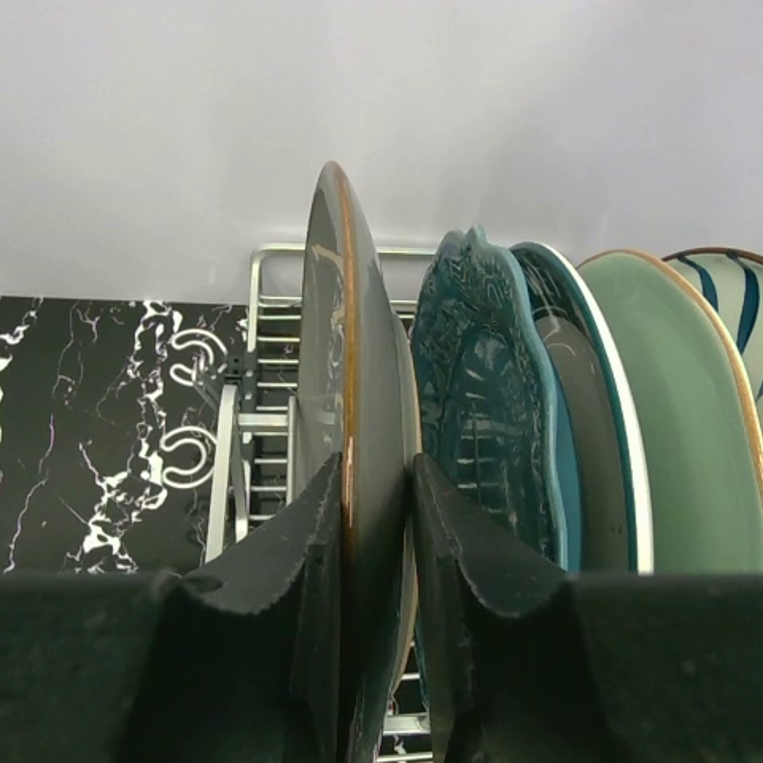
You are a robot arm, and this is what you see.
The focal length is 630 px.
Input: how far is the hand from the pale green plate at x=716, y=512 at the finger tips
(A) 146 mm
(B) 96 mm
Output: B
Input: how far is the hand from the dish rack at x=263, y=390 at the finger tips
(A) 914 mm
(B) 591 mm
(C) 383 mm
Output: C
Input: how far is the hand from the teal plate at x=493, y=356 at the finger tips
(A) 50 mm
(B) 141 mm
(C) 84 mm
Output: C
